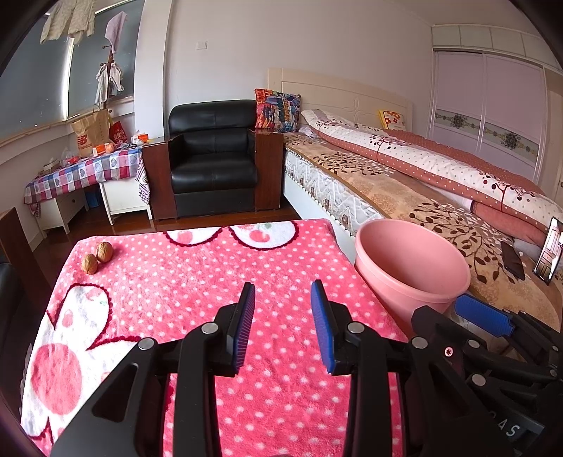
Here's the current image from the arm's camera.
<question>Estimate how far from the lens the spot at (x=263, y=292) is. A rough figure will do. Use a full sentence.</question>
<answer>By my estimate, the spot at (x=263, y=292) is 28 cm from the camera.</answer>
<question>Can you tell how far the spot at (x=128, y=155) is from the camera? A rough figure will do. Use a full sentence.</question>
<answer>The distance from the camera to the spot at (x=128, y=155) comes out to 106 cm.</answer>
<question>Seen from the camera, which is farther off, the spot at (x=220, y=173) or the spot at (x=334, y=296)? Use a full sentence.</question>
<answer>Between the spot at (x=220, y=173) and the spot at (x=334, y=296), the more distant from the lens is the spot at (x=220, y=173).</answer>
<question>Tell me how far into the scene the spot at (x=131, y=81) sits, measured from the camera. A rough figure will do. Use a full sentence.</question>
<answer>The distance from the camera to the spot at (x=131, y=81) is 119 cm.</answer>
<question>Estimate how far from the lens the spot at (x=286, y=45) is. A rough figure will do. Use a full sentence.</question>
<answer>The range from the camera to the spot at (x=286, y=45) is 144 cm.</answer>
